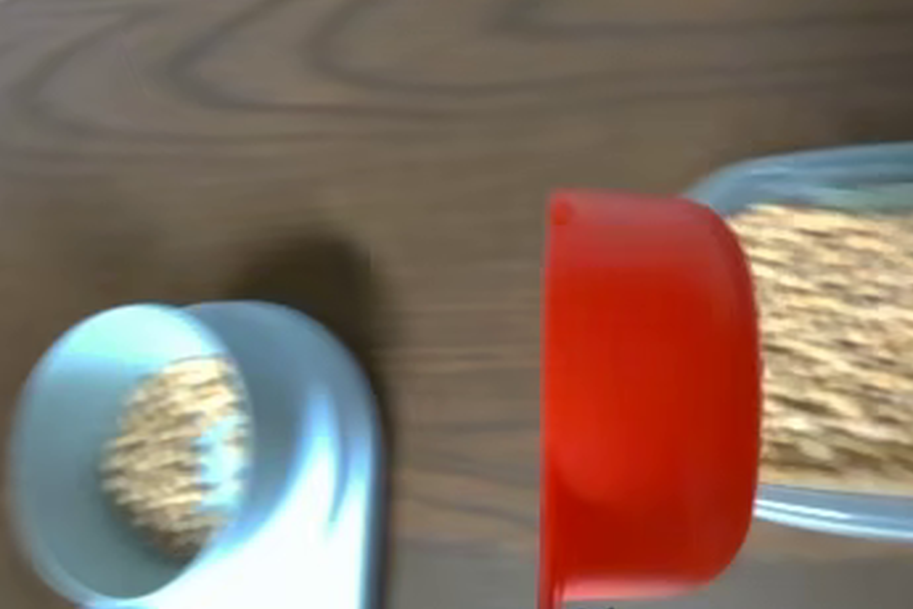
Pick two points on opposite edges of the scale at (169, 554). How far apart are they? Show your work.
Actual span ≈ 13.9 cm
Edge pixels: (30, 554), (374, 554)
Span in pixels = 374 − 30 = 344 px
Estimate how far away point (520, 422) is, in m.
0.378
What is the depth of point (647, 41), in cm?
37.8
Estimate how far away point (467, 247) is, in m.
0.396
